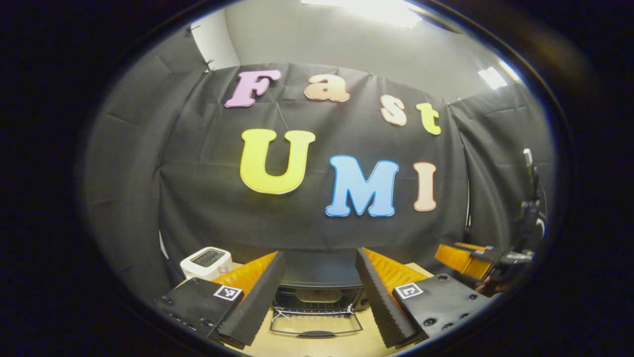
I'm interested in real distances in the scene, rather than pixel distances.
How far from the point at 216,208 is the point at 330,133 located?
704 mm

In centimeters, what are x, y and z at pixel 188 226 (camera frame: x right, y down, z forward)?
(-68.3, 27.0, 60.3)

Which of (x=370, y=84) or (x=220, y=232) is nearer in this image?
(x=220, y=232)

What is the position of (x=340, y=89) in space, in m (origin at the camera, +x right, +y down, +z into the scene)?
(0.135, -0.631, 0.795)

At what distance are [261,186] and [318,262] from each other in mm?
442

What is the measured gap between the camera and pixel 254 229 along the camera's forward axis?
26.35 inches

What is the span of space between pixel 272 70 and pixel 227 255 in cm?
121.7

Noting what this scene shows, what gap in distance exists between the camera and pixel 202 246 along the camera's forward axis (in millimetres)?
612

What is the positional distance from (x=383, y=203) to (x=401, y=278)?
2.330 ft

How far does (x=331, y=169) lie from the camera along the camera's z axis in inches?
29.17

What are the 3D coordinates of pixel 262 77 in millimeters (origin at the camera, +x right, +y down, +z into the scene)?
(-364, -787, 788)

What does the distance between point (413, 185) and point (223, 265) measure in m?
1.01

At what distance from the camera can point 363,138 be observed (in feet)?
2.51

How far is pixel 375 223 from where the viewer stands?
0.73 meters

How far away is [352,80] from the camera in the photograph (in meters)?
0.80

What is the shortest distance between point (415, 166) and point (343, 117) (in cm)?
50.6

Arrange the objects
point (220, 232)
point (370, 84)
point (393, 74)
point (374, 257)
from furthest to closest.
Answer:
1. point (393, 74)
2. point (370, 84)
3. point (220, 232)
4. point (374, 257)

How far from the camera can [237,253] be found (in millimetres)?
650

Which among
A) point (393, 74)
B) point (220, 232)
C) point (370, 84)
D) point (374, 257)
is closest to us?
point (374, 257)

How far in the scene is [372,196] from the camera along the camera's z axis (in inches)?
29.22

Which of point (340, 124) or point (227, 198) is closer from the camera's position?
point (227, 198)

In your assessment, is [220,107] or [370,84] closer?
[220,107]

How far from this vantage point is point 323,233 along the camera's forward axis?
70.6 centimetres
